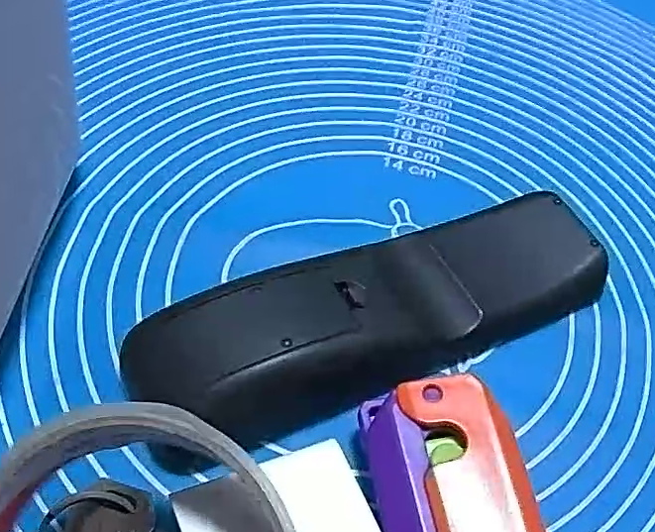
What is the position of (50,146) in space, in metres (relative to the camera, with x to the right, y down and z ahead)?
(-0.091, -0.043, 0.234)

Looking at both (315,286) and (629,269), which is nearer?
(315,286)

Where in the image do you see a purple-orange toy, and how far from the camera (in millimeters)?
(462, 499), 183 millimeters

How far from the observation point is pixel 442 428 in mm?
198

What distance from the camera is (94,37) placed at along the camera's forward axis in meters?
0.347

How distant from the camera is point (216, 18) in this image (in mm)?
361

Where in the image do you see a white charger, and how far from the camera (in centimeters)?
[323, 514], 17.5 centimeters

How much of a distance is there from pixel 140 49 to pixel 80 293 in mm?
151

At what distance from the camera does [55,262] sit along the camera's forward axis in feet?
0.824

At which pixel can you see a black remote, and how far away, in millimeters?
(363, 311), 222 millimeters

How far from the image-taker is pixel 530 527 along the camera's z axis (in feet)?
0.589

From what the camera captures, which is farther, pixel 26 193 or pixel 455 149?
pixel 455 149

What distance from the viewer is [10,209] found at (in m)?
0.209

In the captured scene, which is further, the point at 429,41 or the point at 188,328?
the point at 429,41

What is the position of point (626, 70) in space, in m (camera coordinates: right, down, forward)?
(0.158, -0.109, 0.364)

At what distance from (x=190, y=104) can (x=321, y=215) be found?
0.282 feet

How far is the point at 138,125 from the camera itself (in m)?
0.302

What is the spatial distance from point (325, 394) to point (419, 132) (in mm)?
143

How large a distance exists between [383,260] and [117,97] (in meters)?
0.153

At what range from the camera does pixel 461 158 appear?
0.988 feet
